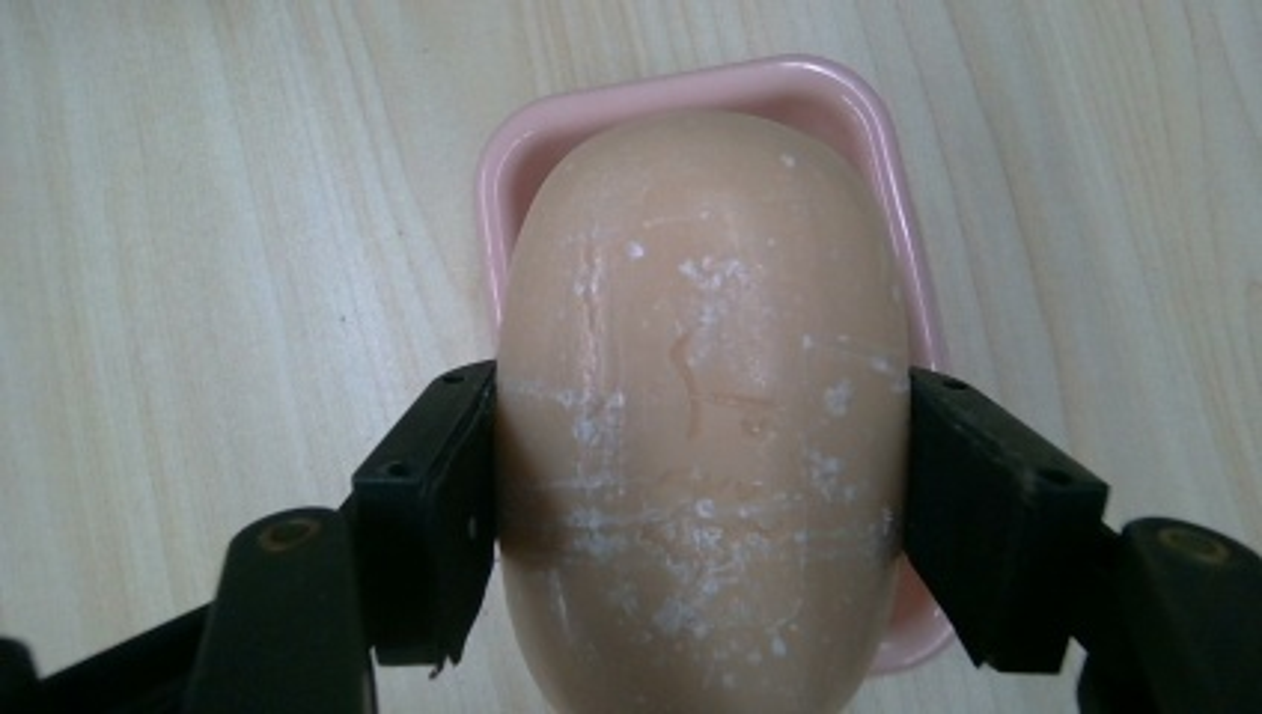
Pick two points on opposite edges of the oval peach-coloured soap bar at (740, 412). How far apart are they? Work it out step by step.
Physical size ≈ 5.0 cm
Endpoints: (498, 412), (906, 412)
Size in pixels = 906 − 498 = 408 px
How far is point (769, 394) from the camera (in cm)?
6.9
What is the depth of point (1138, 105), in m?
0.159
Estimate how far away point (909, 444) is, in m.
0.083
